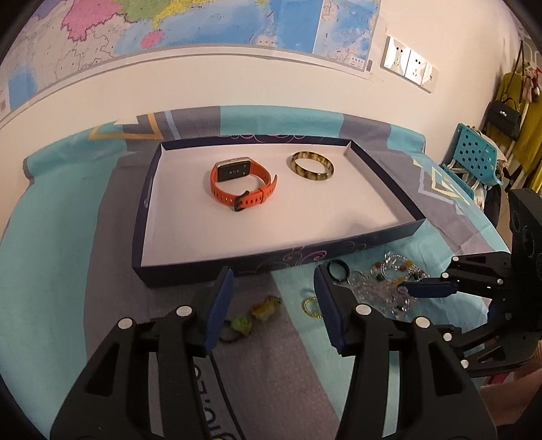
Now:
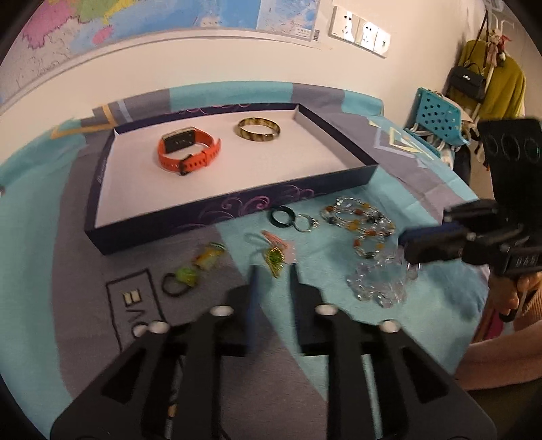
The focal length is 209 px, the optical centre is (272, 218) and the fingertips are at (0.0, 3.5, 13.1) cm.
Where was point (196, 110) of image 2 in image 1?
[250, 137]
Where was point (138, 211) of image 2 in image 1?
[192, 254]
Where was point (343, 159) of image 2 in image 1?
[395, 211]
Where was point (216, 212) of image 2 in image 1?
[275, 263]
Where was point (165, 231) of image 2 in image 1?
[220, 275]
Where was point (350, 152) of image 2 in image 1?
[401, 203]
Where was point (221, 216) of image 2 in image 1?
[278, 266]
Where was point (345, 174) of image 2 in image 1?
[397, 229]
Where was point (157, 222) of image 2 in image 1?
[212, 267]
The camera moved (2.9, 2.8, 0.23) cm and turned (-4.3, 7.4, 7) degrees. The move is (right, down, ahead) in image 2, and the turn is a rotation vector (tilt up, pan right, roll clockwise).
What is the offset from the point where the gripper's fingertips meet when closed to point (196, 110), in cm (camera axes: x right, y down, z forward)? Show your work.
Same point in image 1: (250, 137)
Lens distortion: too large to triangulate
Estimated depth ≈ 25.0 cm
Right of the camera ≈ -10.7 cm
Down from the camera ≈ -15.0 cm
Offset = (right, down, depth) - fingertips = (-10.7, -15.0, 25.0) - (0.0, 3.5, 13.1) = (-10.7, -18.5, 11.9) cm
If I closed now, would that point be between the fingertips? no
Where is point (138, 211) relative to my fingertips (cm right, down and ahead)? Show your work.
Same point in image 1: (192, 254)
Lens distortion: too large to triangulate
Estimated depth ≈ 15.7 cm
Right of the camera ≈ -11.8 cm
Down from the camera ≈ -0.6 cm
Offset = (right, down, depth) - fingertips = (-11.8, -0.6, 15.7) - (0.0, 3.5, 13.1) = (-11.8, -4.1, 2.6) cm
If I closed now, would that point be between the fingertips? no
